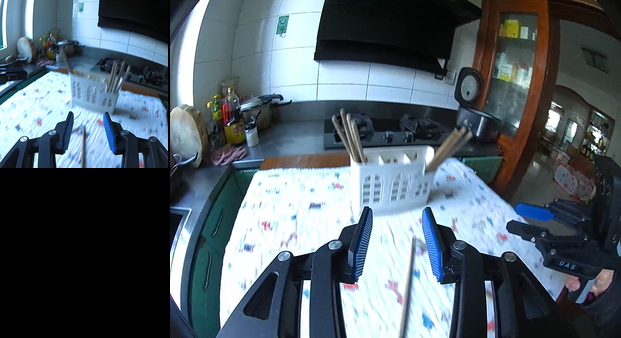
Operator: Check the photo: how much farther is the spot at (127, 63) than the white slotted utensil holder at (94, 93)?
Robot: 69.6 centimeters
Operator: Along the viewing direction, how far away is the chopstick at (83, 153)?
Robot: 23.2 centimeters
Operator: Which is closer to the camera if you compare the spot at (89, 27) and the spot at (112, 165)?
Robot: the spot at (112, 165)
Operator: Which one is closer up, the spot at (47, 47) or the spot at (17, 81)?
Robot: the spot at (17, 81)
